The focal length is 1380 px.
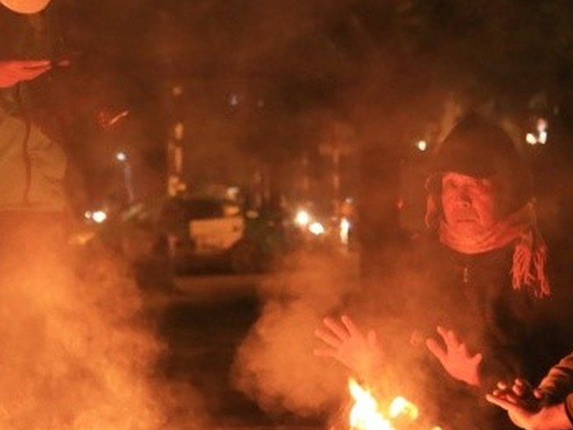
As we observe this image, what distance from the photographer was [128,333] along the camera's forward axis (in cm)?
930

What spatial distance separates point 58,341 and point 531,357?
2562mm

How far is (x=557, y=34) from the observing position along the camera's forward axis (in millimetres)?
12513

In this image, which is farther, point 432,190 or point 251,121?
point 251,121

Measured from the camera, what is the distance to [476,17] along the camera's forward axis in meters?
12.3

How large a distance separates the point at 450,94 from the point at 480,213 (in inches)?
312

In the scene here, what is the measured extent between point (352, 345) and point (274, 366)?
18.3ft

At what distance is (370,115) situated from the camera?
1418 cm

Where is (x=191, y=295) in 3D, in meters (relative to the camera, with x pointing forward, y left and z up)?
(22.00, 1.51, -1.28)

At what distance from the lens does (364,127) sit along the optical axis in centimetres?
1435

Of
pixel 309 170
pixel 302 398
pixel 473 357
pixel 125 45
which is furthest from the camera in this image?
pixel 309 170

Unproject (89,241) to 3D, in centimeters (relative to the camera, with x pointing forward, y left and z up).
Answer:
(2227, 316, -43)

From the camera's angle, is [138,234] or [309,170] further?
[309,170]

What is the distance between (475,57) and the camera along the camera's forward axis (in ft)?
41.5

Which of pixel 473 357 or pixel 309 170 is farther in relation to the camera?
pixel 309 170

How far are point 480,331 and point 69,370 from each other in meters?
2.33

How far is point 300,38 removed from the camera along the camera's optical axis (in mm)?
13712

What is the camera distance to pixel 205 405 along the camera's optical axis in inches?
400

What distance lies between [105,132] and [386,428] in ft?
7.72

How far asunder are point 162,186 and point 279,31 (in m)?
33.0

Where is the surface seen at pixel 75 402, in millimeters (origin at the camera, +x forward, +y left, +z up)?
(6979, 1064, -945)

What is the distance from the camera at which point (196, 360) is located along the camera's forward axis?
13130mm

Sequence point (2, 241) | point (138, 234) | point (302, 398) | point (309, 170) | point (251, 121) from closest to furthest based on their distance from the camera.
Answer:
point (2, 241), point (302, 398), point (251, 121), point (138, 234), point (309, 170)
